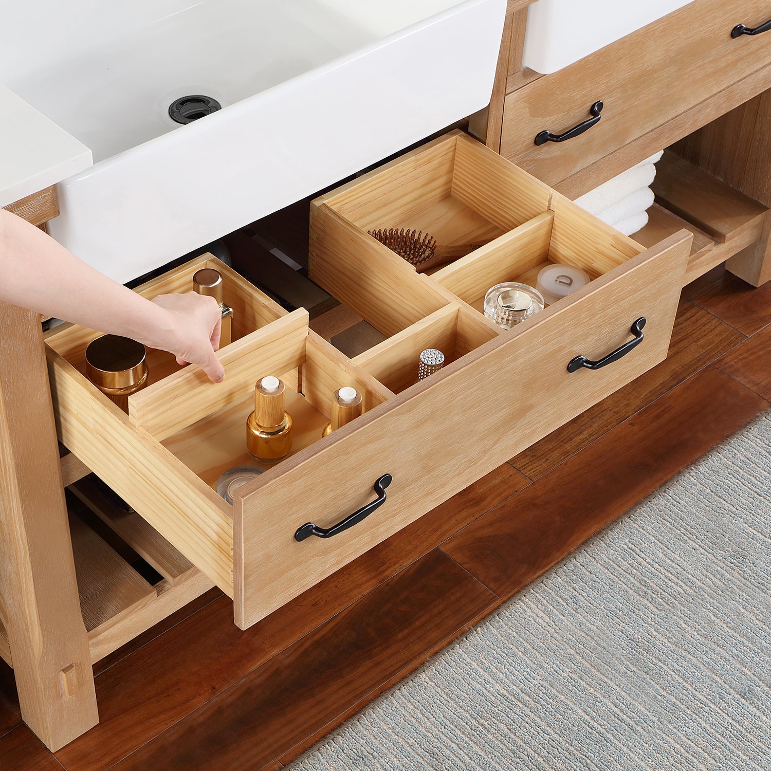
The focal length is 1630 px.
The gold pump bottle at x=269, y=422 width, in meters? Leave out the unit.
Answer:
0.05
How distant is the drawer front panel at x=450, y=432 from the gold pump bottle at x=269, y=422, in meters? Leave out the unit.
Answer:
0.21
Distance of the round white lid at x=561, y=280 from the lens, in meters? Leave out the unit.
Answer:
2.08
The gold pump bottle at x=269, y=422 is how far from the camera, in meters? Leave out the unit.
Answer:
1.86
